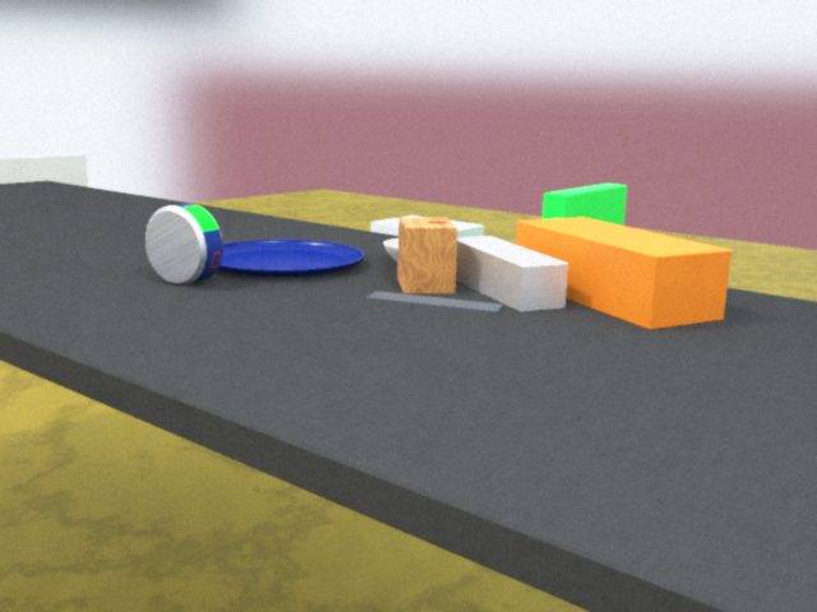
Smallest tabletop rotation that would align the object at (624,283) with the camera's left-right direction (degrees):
63
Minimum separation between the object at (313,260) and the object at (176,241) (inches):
1.0
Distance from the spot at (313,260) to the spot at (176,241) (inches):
7.7
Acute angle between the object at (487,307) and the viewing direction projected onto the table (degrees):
71
